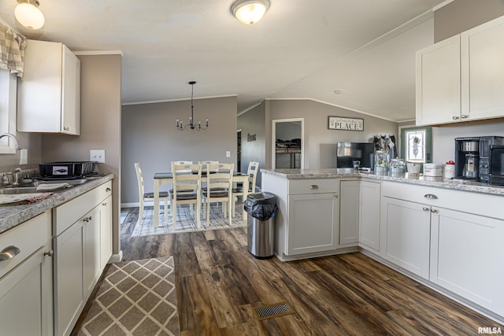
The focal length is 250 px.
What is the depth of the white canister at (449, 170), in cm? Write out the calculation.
Endpoints: (449, 160), (449, 179)
Physical size ≈ 15.7 cm
Apparent size = 179 - 160 = 19 px
Distance = focal length · physical size / apparent size = 250 · 15.7 / 19 = 206.6 cm
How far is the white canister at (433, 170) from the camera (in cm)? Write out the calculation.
Endpoints: (423, 170), (442, 170)
Physical size ≈ 17.5 cm
Apparent size = 442 - 423 = 19 px
Distance = focal length · physical size / apparent size = 250 · 17.5 / 19 = 230.3 cm
